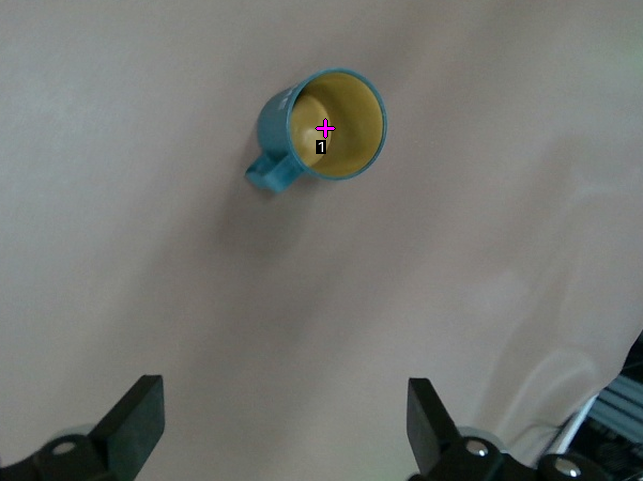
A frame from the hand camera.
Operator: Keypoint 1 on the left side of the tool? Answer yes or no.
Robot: No
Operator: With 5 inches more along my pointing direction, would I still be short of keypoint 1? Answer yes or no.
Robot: Yes
